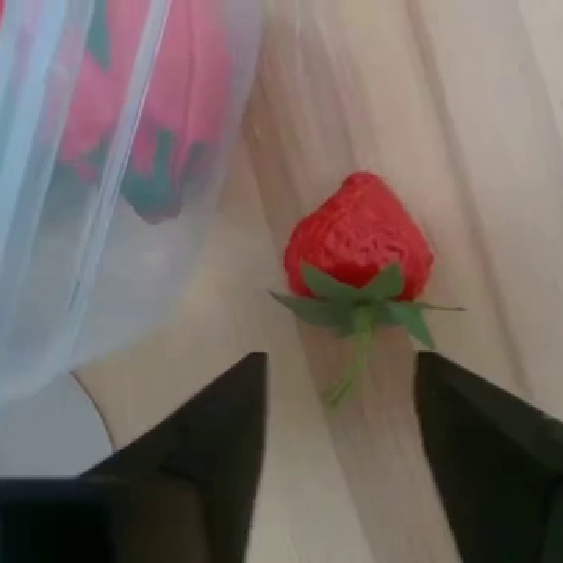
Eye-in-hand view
Question: If I want the fingers aimed exactly at the strawberry at (358, 255), how do I shift them without going forward?
A) right: 0.1 centimetres; up: 2.5 centimetres
B) right: 0.1 centimetres; down: 2.5 centimetres
Answer: A) right: 0.1 centimetres; up: 2.5 centimetres

